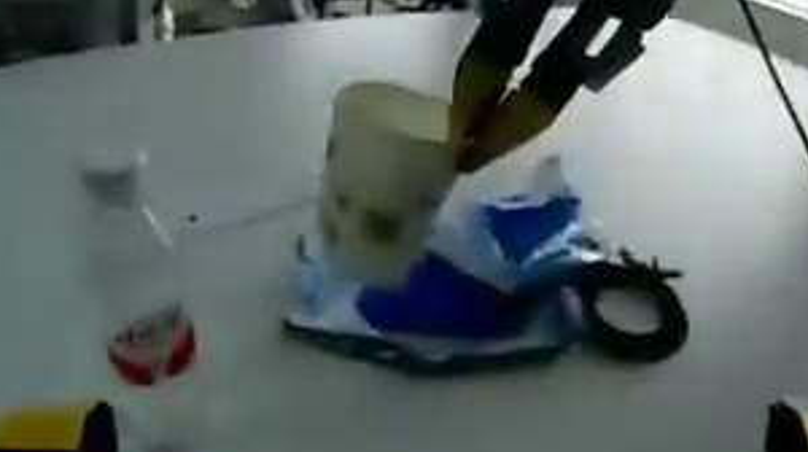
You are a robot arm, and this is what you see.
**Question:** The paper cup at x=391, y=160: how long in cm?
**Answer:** 9.7 cm

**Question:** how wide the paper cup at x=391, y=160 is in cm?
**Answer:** 5.6 cm

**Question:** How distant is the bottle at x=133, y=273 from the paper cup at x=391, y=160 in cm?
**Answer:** 13.0 cm

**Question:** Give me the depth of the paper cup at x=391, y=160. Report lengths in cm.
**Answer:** 24.5 cm

